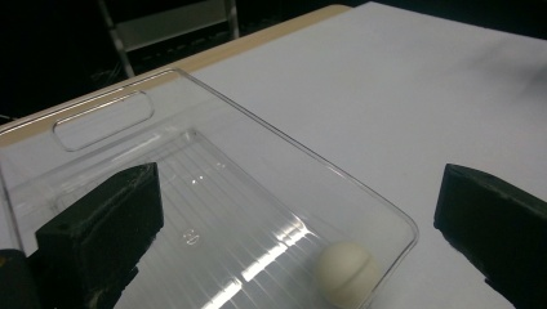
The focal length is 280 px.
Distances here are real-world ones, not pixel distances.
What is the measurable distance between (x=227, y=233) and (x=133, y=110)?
0.775 feet

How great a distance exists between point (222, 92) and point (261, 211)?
0.211 meters

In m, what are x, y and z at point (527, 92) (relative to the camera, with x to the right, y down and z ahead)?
(0.343, -0.085, 0.377)

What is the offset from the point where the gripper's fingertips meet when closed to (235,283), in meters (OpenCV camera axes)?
(-0.037, 0.087, 0.090)

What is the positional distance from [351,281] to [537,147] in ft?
0.945

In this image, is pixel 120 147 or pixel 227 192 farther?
pixel 120 147

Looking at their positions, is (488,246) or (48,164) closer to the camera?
(488,246)

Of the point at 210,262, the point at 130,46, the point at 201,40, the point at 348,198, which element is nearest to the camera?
the point at 210,262

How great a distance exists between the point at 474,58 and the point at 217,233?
0.484 meters

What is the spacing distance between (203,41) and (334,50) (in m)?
2.013

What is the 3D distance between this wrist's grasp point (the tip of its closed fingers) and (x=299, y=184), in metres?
0.160

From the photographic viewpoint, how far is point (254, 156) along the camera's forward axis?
30.1 cm

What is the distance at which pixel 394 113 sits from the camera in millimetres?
349

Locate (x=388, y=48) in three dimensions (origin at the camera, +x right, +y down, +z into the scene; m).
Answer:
(0.201, -0.186, 0.485)

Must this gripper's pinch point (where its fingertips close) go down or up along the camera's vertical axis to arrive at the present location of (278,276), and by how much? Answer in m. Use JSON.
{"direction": "down", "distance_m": 0.082}

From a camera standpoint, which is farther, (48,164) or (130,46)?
(130,46)

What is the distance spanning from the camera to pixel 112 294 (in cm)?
6.4

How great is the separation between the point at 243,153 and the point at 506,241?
25.8 cm

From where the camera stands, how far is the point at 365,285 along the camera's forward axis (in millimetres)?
162

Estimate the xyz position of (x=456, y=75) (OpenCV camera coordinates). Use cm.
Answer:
(27.1, -11.8, 41.3)

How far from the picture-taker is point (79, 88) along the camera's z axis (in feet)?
4.183

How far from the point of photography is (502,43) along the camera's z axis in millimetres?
483

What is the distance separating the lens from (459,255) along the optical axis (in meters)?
0.216

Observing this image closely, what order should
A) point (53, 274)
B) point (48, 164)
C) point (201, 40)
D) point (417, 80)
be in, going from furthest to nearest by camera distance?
1. point (201, 40)
2. point (417, 80)
3. point (48, 164)
4. point (53, 274)

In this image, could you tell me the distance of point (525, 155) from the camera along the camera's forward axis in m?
0.292

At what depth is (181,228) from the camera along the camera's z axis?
0.778 feet

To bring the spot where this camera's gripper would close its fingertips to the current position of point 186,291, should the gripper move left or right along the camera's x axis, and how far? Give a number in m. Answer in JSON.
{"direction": "left", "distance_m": 0.072}
